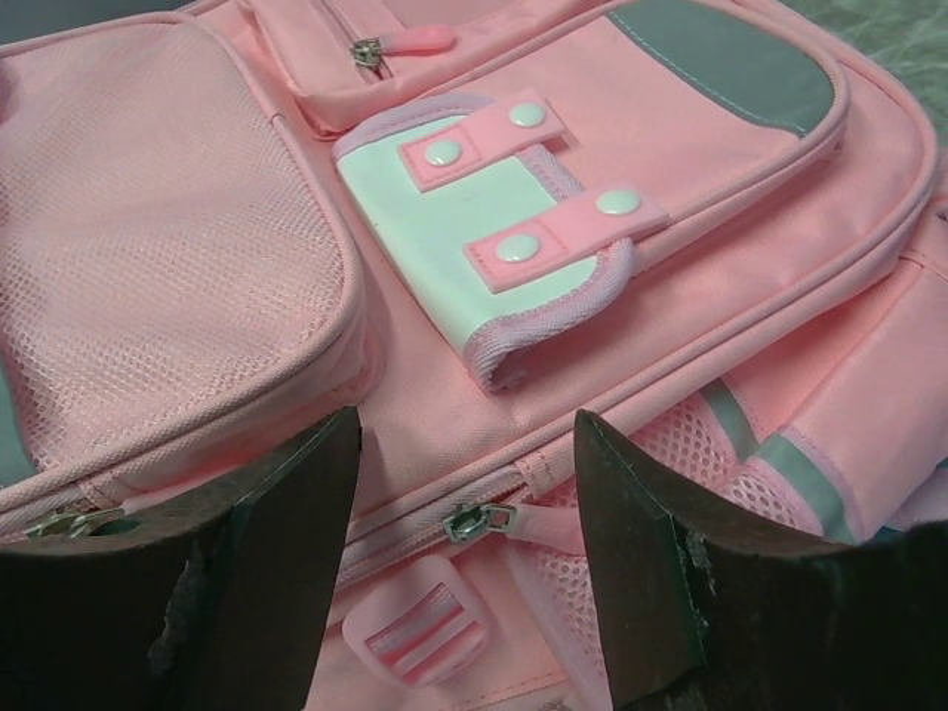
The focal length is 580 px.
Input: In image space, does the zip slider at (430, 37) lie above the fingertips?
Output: yes
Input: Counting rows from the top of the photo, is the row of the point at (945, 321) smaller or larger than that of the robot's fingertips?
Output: smaller
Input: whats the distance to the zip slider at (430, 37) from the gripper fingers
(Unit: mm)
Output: 172 mm
